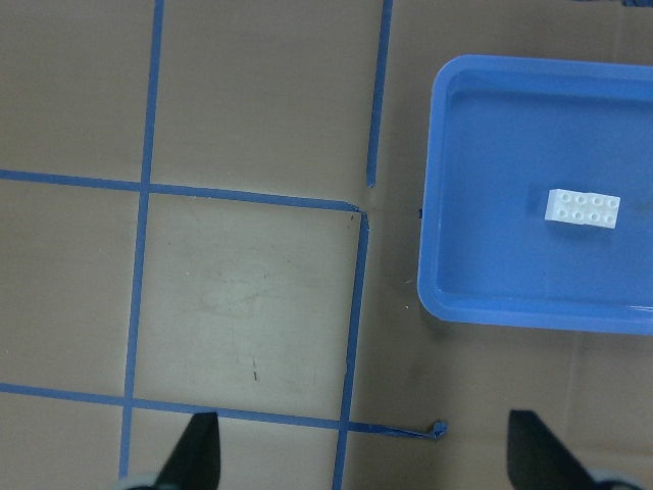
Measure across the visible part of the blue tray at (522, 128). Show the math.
Actual size ≈ 26.1 cm
Edges: (534, 325), (551, 61)
Apparent size = √((551 - 534)² + (325 - 61)²) = 265 px
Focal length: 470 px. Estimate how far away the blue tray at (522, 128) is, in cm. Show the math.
Distance = focal length × actual size / apparent size = 470 × 26.1 / 265 = 46.3 cm
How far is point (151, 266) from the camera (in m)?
0.516
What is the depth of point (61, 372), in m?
0.526
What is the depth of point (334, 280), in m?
0.510
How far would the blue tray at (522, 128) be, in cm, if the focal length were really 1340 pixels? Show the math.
Distance = focal length × actual size / apparent size = 1340 × 26.1 / 265 = 132.0 cm
